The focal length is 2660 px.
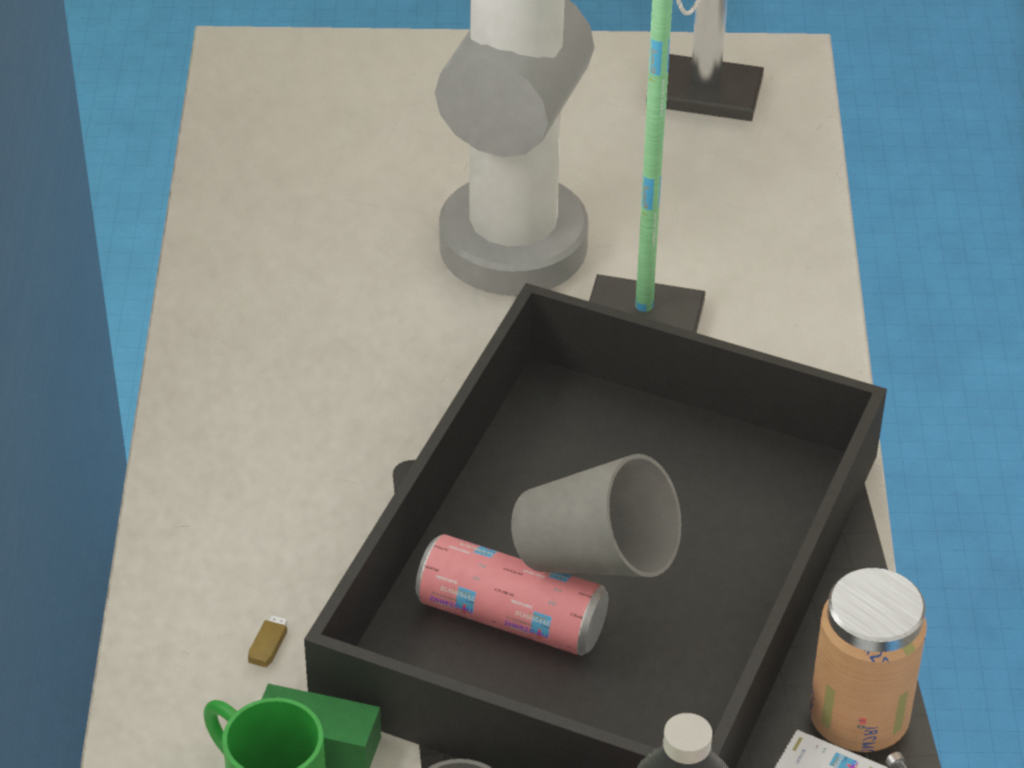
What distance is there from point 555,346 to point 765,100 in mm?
398

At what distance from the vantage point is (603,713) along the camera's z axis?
1.901 metres

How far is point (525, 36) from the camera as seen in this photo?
6.742ft

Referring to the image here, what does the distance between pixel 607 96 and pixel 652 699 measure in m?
0.694

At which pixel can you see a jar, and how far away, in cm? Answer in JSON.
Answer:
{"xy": [868, 660], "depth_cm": 180.5}

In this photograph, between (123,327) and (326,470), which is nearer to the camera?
(326,470)

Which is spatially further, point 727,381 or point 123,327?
point 123,327

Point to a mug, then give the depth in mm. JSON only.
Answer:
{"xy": [266, 734], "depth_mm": 1836}

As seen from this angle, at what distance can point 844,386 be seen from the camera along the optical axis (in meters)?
2.039

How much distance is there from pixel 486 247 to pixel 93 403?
62.8cm

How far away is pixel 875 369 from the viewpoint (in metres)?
3.237

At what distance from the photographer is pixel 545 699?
1909mm

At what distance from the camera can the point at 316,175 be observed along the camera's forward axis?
2324 mm

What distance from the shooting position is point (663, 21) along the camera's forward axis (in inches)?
77.71

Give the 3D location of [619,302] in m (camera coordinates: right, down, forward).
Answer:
(0.089, -0.067, 2.190)

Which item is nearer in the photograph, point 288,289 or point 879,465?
point 879,465

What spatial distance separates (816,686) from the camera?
1.867m

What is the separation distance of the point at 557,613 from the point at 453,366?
31.7cm

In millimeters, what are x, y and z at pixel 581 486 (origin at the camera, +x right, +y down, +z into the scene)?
(49, 72, 1865)
